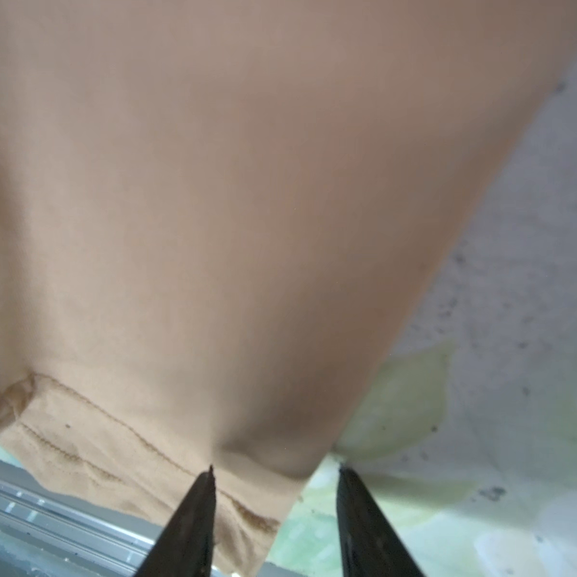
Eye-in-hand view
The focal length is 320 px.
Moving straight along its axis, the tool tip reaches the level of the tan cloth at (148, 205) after 0.3 in.
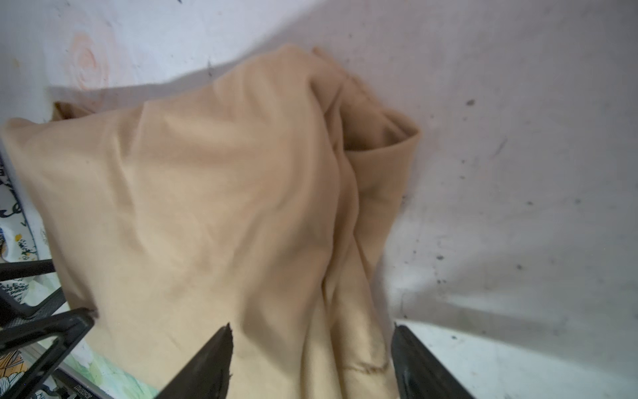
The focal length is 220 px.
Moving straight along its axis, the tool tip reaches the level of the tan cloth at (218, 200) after 0.8 in.
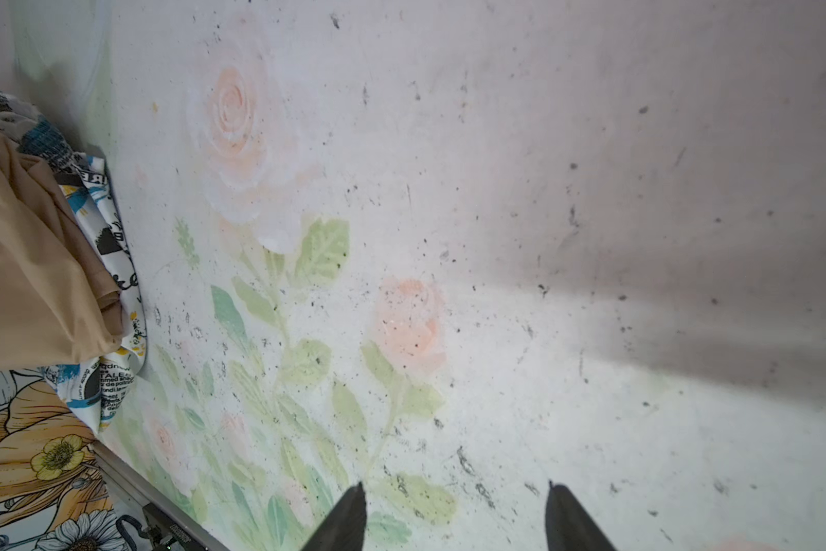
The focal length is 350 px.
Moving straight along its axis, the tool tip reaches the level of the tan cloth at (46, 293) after 7.6 in.
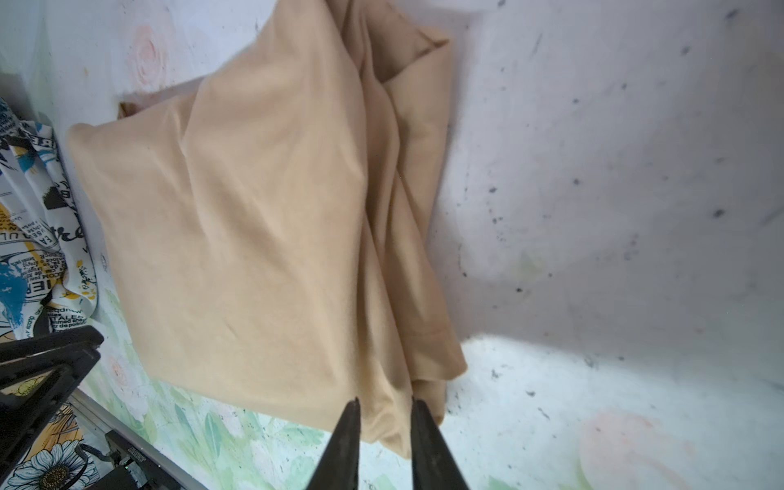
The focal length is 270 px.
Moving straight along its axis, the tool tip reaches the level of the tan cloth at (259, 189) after 1.9 in.
